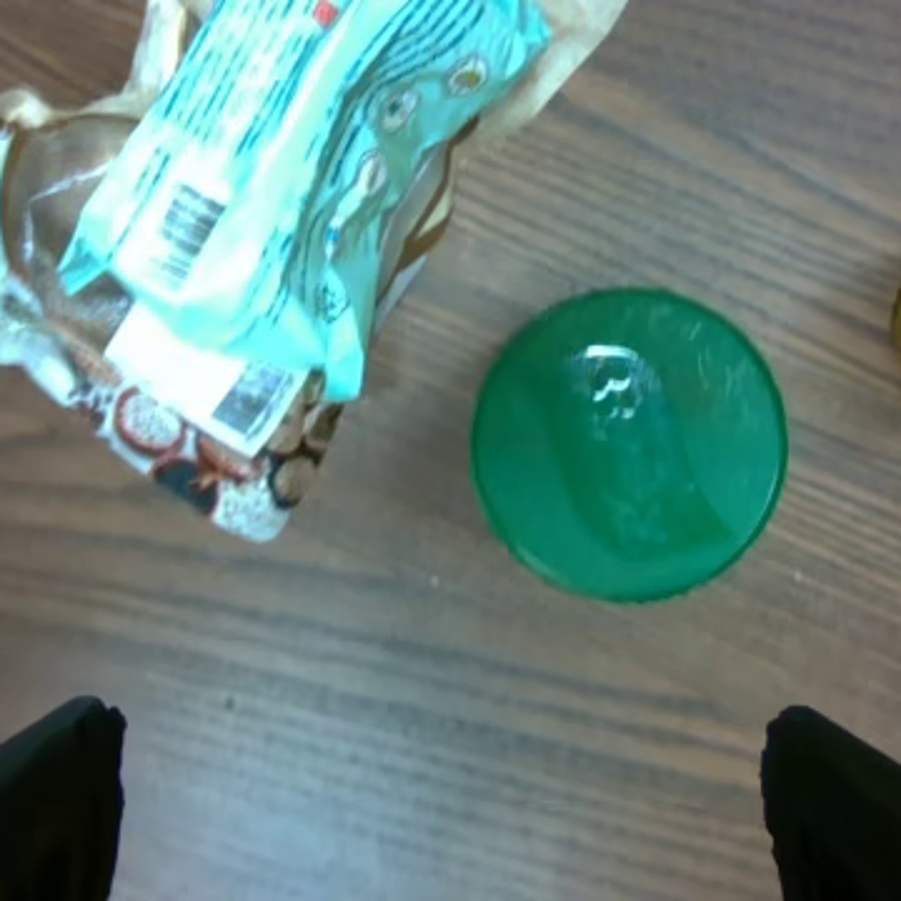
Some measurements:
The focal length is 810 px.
the green lid distance from lens ... 16.3cm
width of the green lid ... 6.2cm
the packet at (208, 404) depth from viewpoint ... 22.4cm
straight-line distance the green lid at (631, 411) to the packet at (208, 404) ... 12.0cm
